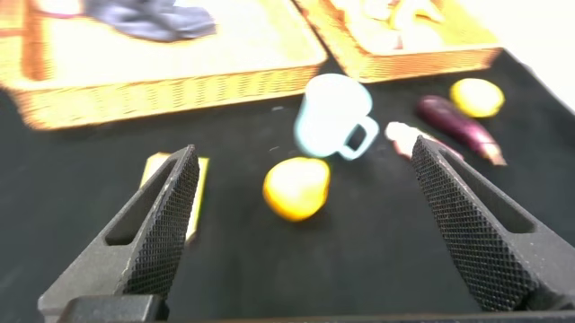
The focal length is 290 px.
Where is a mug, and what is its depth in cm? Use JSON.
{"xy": [336, 104], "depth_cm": 40.7}
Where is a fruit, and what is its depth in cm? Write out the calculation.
Pixel: (296, 182)
Opposite edges: (263, 189), (327, 189)
Size in the image = 327 - 263 = 64 px
Real size: about 7.6 cm
Distance = focal length * real size / size in the image = 290 * 7.6 / 64 = 34.4 cm
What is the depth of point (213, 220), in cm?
33.5
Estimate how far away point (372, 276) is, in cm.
34.0
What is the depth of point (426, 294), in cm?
34.2
